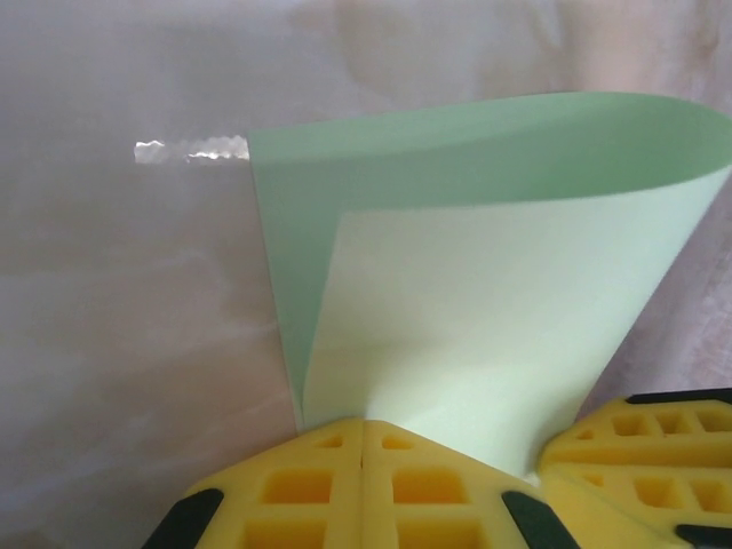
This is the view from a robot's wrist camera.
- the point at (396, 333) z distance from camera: 8.5 cm
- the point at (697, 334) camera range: 21.8 cm
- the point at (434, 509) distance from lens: 6.0 cm
